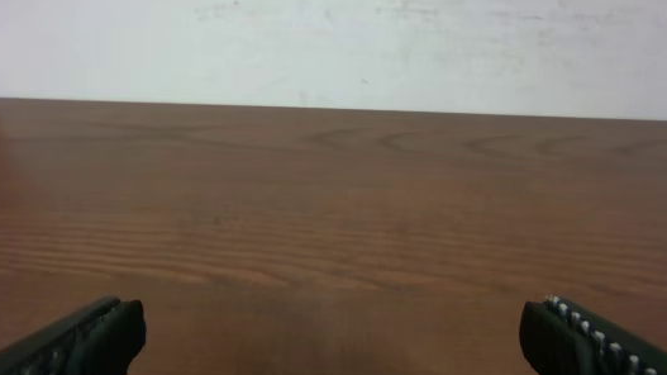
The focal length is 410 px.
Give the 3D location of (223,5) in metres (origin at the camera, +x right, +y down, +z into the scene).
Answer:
(-0.147, -0.242, 0.540)

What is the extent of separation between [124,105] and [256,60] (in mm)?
209

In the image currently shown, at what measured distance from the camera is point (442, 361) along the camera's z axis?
0.891 ft

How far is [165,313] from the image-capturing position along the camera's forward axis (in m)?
0.298

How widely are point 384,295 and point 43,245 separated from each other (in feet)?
0.954

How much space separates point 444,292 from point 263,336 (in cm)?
14.1

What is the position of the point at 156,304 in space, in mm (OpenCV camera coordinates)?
(-130, 86, 304)

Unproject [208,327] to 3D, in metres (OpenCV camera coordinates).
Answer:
(-0.087, 0.097, 0.289)

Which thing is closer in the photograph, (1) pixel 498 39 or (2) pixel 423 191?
(2) pixel 423 191

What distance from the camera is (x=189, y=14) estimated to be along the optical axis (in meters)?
0.547

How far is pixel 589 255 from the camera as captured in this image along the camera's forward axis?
360mm

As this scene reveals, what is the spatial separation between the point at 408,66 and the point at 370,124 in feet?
0.326

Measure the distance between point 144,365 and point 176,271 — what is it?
82 mm

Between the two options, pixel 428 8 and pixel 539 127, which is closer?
pixel 428 8

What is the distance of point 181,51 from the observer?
57.4 cm

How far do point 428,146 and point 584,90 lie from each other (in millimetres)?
264

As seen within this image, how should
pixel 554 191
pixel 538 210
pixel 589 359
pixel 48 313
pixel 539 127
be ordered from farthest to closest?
pixel 539 127, pixel 554 191, pixel 538 210, pixel 48 313, pixel 589 359

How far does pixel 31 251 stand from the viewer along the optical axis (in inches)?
13.61

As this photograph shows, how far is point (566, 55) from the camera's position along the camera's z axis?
55.7 cm

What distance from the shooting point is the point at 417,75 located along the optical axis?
0.580 metres

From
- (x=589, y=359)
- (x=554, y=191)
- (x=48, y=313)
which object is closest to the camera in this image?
(x=589, y=359)

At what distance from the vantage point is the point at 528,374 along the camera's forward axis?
26.6 centimetres

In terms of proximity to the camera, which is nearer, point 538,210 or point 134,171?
point 538,210
